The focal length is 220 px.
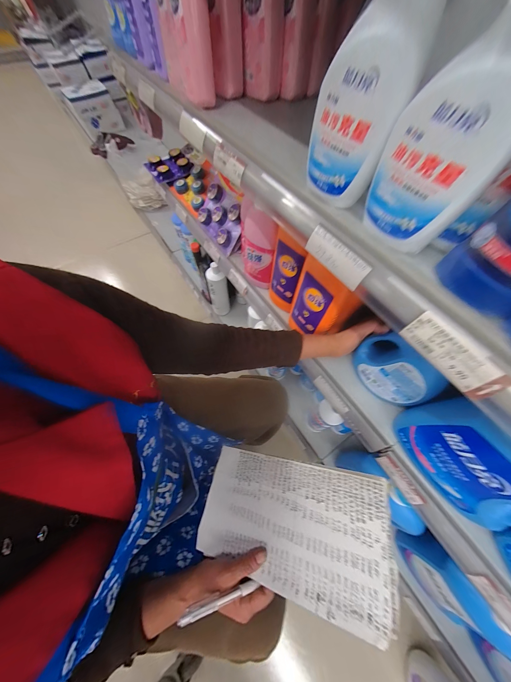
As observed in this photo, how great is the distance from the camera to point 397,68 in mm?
193

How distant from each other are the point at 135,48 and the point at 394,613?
46.25 inches

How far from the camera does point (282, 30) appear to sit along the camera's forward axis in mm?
404

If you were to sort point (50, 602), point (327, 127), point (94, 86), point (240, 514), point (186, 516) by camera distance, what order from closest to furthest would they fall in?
point (50, 602)
point (327, 127)
point (240, 514)
point (186, 516)
point (94, 86)

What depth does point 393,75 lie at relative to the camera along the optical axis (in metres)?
0.197

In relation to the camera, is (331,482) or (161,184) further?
(161,184)

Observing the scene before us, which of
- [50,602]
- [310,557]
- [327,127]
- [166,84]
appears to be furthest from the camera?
[166,84]

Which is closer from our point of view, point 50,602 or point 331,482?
point 50,602

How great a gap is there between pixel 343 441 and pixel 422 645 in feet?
1.795

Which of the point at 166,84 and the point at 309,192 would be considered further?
the point at 166,84

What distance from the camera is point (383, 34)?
0.599 feet

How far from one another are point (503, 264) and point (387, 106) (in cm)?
18.0

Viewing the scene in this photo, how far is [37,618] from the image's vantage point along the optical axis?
157 mm

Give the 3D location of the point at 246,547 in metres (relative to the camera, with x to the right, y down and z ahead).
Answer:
(-0.013, 0.308, 0.332)

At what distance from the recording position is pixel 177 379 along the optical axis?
0.539 metres

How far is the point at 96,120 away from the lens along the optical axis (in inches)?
65.23

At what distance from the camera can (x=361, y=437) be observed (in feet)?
1.558

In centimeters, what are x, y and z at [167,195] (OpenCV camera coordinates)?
(-34.0, -56.2, 86.0)

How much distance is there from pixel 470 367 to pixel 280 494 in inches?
12.09

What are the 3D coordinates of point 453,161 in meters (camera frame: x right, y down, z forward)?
(0.166, -0.150, 0.186)

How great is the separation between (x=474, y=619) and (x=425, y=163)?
835 millimetres

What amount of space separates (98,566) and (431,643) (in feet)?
3.156

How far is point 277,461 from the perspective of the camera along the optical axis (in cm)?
38.7
